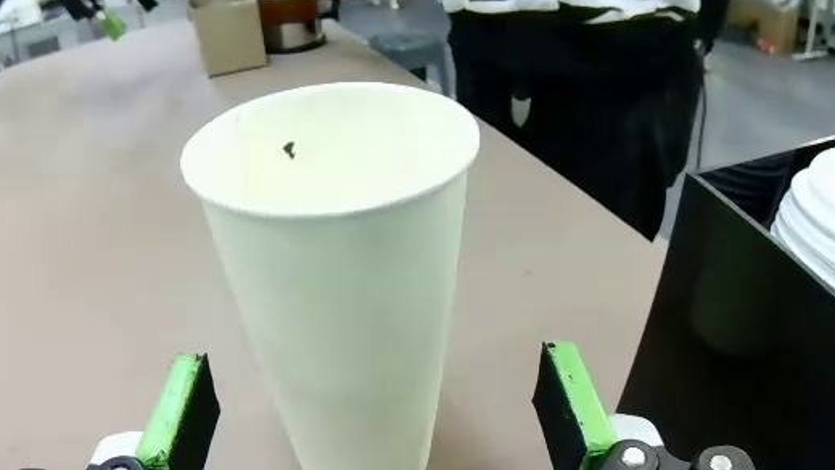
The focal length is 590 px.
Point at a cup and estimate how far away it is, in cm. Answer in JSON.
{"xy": [343, 280], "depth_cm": 15.2}
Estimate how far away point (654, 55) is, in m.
0.51
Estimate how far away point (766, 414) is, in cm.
14.7
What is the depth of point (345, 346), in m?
0.17
